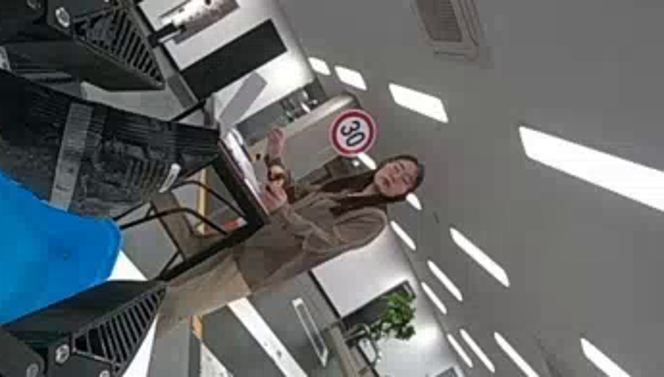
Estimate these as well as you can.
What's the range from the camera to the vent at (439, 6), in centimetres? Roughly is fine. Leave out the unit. 338
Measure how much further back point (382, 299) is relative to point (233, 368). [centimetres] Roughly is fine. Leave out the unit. 603
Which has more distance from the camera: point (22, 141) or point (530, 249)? point (530, 249)
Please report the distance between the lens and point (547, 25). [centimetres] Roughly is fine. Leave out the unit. 243
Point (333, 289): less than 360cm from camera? no
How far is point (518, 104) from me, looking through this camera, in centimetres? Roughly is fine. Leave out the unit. 311
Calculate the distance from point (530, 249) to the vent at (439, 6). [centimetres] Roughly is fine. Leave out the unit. 250
